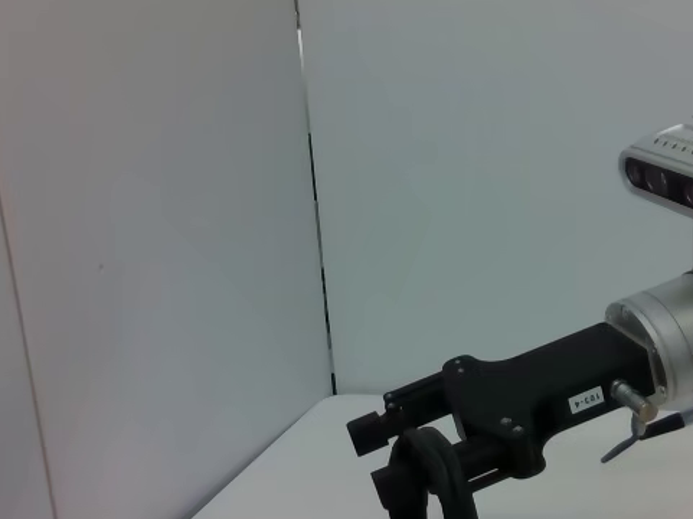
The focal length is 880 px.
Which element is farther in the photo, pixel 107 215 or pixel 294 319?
pixel 294 319

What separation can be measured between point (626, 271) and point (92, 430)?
18.66 inches

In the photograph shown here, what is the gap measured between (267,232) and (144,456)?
23.8 centimetres

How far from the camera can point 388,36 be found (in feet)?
2.64

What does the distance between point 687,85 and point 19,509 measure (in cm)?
59.3

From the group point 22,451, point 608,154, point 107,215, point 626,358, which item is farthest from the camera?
point 608,154

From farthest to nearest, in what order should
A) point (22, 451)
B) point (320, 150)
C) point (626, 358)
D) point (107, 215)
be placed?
point (320, 150) → point (107, 215) → point (22, 451) → point (626, 358)

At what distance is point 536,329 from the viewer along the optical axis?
0.82 m

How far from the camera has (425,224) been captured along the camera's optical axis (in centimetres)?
83.4

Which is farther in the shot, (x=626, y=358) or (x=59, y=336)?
(x=59, y=336)

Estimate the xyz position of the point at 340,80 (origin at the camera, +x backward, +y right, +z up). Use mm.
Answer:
(-830, -5, 168)

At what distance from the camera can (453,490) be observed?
0.37 metres

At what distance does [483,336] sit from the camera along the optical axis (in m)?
0.84

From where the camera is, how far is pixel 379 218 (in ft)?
2.79

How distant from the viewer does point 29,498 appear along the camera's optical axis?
20.61 inches

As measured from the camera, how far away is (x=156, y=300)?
2.074 feet

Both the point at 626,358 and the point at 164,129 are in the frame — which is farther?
the point at 164,129

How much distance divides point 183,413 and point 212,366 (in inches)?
1.96

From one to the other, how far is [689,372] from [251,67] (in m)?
0.46

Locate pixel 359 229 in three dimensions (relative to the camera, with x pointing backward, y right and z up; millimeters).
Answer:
(-860, 13, 29)

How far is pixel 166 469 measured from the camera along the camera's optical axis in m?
0.65

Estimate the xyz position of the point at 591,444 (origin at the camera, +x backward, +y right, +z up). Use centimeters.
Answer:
(-72.5, 20.2, -15.3)

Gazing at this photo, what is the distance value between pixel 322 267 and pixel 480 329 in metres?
0.17
